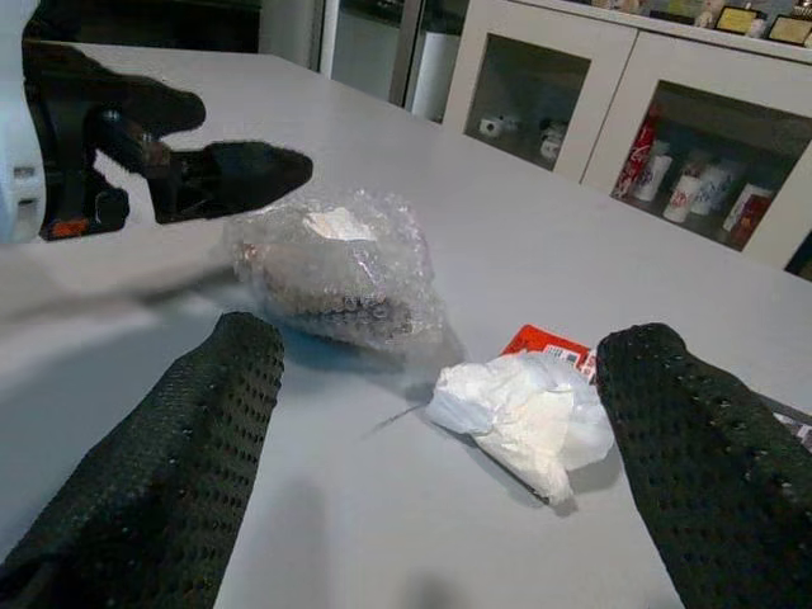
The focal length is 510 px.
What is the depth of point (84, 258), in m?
0.275
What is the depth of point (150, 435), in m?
0.062
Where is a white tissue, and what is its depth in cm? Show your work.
Position in the image: (528, 406)
Edge pixels: (461, 364), (597, 459)
Apparent size = √((597 − 461)² + (459 − 364)²) = 166 px
Physical size ≈ 6.5 cm
Distance = focal length × physical size ÷ apparent size = 510 × 6.5 ÷ 166 = 20.0 cm
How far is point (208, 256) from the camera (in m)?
0.298
